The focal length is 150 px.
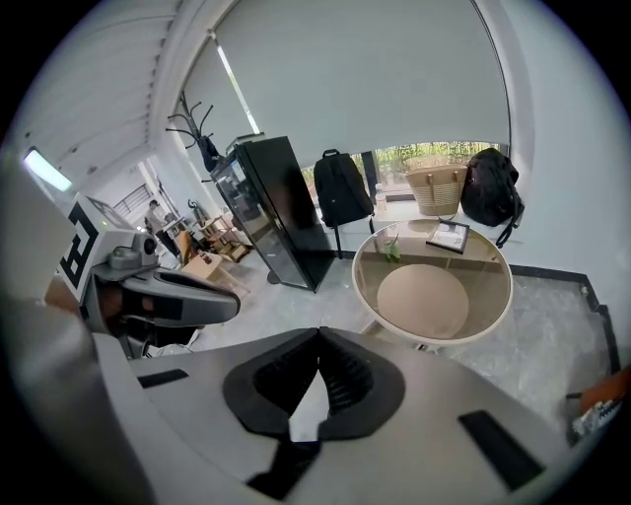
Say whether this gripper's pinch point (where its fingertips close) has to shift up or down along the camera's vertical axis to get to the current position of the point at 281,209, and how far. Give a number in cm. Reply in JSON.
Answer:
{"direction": "up", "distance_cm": 32.6}

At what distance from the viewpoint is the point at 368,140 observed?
86.2 cm

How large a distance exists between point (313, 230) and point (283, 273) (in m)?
0.461

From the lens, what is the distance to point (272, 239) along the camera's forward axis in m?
1.003

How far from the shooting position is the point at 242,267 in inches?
83.21

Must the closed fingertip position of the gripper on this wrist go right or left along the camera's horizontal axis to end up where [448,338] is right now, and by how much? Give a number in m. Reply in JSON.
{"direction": "right", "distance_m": 0.374}

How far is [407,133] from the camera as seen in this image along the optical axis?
0.710 metres

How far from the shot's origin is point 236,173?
73.7cm

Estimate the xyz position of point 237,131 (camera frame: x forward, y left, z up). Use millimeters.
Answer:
(1235, 877, 1313)

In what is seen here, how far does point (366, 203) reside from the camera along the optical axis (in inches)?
39.80

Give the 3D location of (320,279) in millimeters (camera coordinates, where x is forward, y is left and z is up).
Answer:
(1336, -24, -241)

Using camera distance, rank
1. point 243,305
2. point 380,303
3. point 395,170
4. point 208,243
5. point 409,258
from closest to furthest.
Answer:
1. point 380,303
2. point 409,258
3. point 395,170
4. point 243,305
5. point 208,243

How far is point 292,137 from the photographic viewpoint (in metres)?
1.087

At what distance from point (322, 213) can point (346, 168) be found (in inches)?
14.89

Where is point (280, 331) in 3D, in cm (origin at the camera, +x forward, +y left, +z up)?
(106.6, 29.4, -61.4)

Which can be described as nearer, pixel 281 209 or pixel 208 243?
pixel 281 209

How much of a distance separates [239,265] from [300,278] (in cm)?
148.8

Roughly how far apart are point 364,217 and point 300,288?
0.822 m

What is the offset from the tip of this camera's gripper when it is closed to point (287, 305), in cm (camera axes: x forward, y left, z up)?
(115.5, 26.5, -40.7)

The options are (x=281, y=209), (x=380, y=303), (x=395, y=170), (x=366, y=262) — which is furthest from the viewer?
(x=395, y=170)

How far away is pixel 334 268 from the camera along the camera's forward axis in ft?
4.638

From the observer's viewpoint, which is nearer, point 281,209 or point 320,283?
point 281,209

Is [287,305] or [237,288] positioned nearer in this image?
[287,305]

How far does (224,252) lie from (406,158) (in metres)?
2.888

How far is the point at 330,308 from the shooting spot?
1093 mm

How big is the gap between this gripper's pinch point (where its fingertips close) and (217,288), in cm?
10.1

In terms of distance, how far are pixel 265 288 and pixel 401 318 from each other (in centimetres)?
140.6
